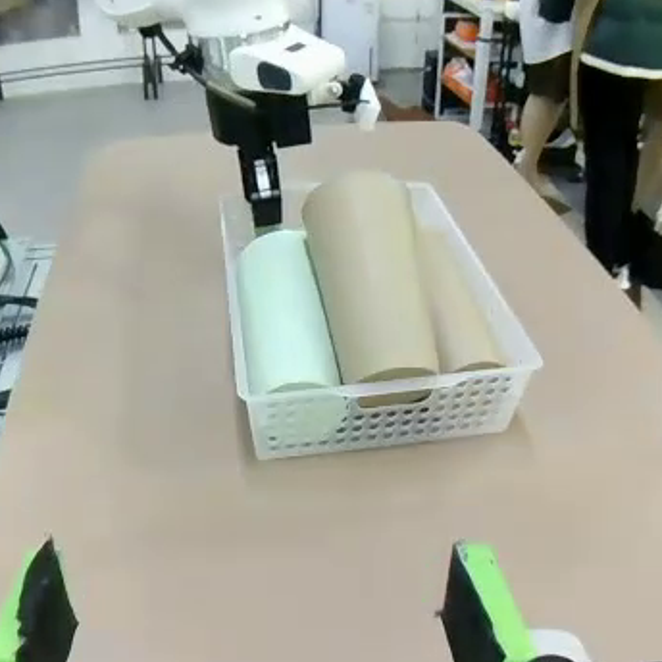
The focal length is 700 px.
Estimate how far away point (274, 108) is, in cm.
54.8
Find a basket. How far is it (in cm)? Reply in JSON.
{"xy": [383, 414], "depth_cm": 47.4}
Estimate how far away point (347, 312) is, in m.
0.465
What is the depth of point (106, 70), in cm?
385.4
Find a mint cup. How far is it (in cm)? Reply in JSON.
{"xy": [289, 314], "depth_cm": 49.6}
